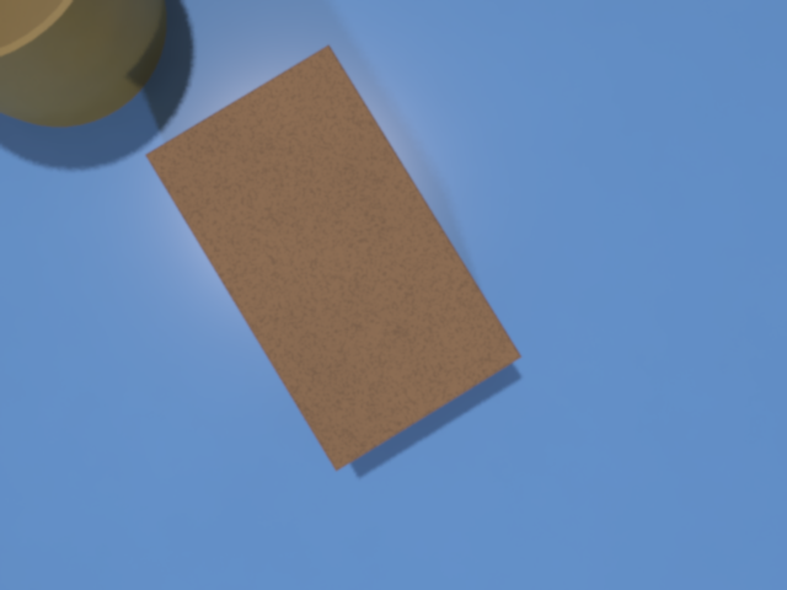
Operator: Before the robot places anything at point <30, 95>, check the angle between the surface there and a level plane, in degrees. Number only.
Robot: 89
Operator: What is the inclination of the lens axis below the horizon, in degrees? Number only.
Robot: 87
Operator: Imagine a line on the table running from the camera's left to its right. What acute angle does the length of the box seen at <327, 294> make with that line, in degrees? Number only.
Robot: 59
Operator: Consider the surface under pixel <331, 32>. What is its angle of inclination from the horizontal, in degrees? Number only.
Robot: 0
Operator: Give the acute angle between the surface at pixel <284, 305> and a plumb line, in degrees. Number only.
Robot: 90
